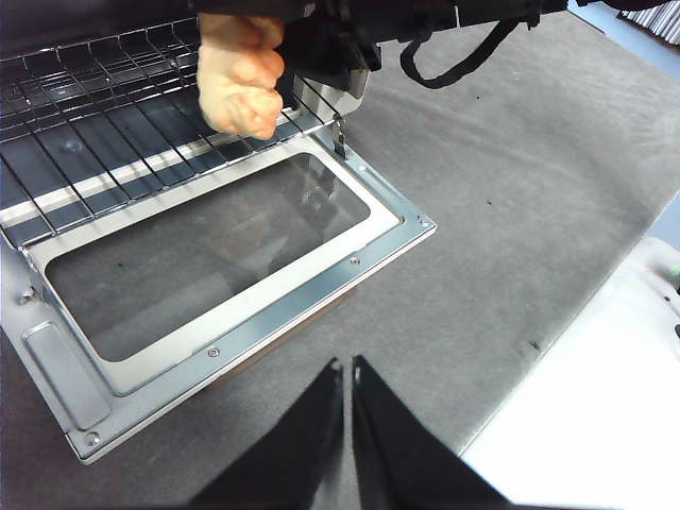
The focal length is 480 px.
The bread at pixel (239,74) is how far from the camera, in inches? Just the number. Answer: 11.0
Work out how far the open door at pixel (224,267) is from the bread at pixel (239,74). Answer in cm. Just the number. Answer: 15.7
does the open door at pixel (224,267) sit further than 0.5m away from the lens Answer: no
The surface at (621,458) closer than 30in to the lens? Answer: yes
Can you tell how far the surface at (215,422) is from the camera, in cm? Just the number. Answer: 31.1
